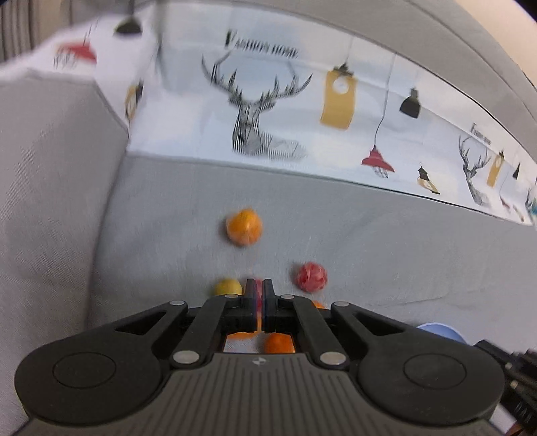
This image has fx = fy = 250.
Input: How wide is the orange located at (x=245, y=226), for grasping purposes? Round it.
Output: 0.04 m
Input: Depth estimate for the orange located at (x=245, y=226), please. Round it.
Output: 0.26 m
Input: Using depth, how far is the yellow fruit located at (x=224, y=286) from the red fruit located at (x=312, y=277)? Round it.
Output: 0.09 m
